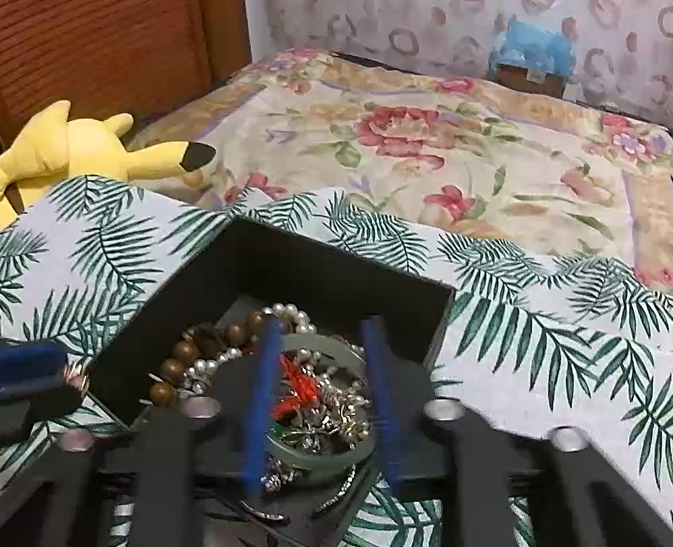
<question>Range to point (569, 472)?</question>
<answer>Roughly 6.1 cm</answer>
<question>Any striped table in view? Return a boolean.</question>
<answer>False</answer>
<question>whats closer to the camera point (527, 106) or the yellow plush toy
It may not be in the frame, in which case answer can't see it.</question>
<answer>The yellow plush toy</answer>
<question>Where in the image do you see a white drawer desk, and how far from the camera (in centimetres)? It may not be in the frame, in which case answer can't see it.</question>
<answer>can't see it</answer>
